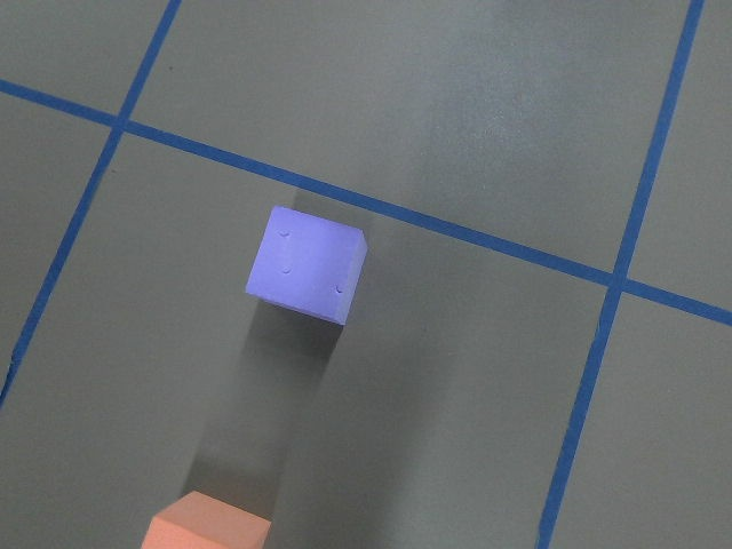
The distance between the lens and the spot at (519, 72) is 16.3 in.
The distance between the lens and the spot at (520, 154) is 15.8 in.
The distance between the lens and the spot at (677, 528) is 14.0 in.
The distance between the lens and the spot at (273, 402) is 15.1 in.
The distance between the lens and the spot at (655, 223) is 15.3 in.
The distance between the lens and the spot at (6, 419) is 15.5 in.
